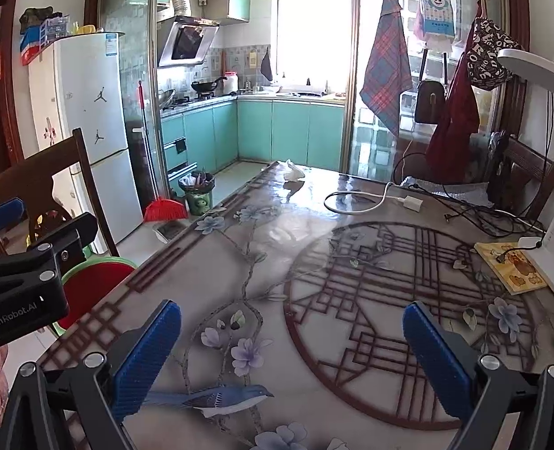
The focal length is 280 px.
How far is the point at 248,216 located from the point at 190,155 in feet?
6.649

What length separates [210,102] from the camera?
7.848 ft

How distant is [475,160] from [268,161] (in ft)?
7.575

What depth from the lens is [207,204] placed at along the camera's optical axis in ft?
6.758

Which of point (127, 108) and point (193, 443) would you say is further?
point (127, 108)

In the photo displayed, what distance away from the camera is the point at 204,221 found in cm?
55.5

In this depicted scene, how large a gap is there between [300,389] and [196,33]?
3024mm

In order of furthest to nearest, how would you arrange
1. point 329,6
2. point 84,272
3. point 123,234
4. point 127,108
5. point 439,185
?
point 329,6 > point 123,234 > point 127,108 > point 439,185 > point 84,272

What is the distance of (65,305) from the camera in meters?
0.086

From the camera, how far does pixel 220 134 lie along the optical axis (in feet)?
8.847

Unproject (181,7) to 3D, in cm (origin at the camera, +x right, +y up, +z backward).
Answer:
(-95.7, 209.8, -191.6)

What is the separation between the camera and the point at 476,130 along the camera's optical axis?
0.791 m

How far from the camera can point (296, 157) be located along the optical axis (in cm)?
286.2

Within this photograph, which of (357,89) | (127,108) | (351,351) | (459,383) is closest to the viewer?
(459,383)

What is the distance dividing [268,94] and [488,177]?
247.0cm

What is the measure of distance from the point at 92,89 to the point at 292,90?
2192 millimetres

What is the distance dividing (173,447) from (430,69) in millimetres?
1315

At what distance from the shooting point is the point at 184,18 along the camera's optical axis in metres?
1.914

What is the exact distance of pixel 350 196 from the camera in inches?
25.75

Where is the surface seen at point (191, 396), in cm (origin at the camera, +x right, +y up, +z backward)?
(-9.5, -18.5, -24.6)

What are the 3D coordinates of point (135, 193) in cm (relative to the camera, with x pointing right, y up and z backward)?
(-104.8, 23.6, -183.5)

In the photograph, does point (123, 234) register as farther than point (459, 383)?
Yes

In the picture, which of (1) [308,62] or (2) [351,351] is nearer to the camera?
(2) [351,351]
